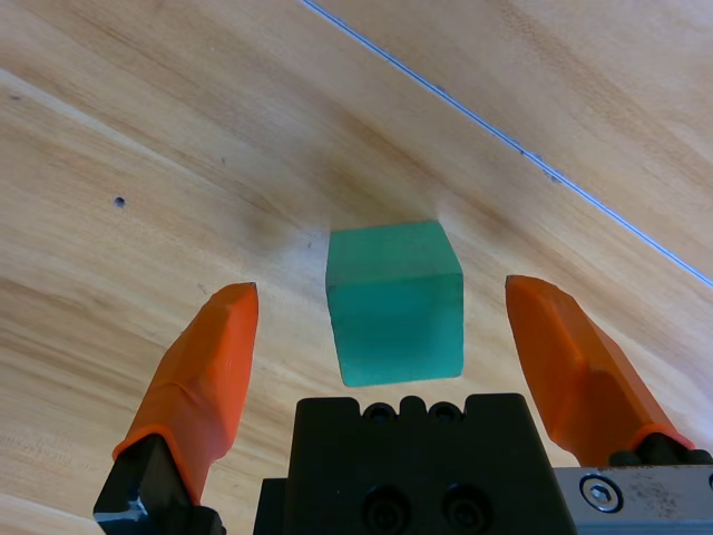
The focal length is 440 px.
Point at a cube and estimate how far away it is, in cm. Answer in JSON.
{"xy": [394, 301], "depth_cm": 13.0}
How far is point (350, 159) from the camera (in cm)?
15.1
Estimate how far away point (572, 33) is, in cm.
13.3
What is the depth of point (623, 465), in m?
0.080
